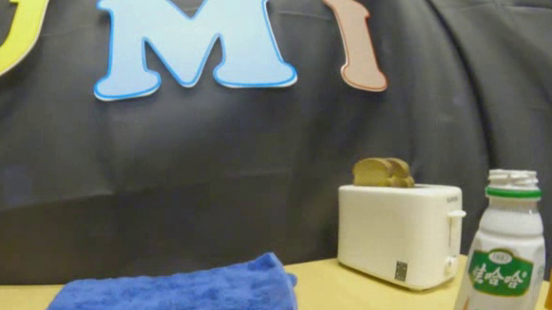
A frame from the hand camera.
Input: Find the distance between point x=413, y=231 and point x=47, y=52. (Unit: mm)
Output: 748 millimeters
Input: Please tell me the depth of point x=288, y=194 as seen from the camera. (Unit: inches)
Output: 23.1 inches
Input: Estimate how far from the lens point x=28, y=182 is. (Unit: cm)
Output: 42.4 centimeters
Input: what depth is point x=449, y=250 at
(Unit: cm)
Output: 41.0 centimeters
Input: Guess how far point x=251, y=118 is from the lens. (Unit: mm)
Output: 576 millimeters
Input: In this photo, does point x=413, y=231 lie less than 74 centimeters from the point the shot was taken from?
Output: yes
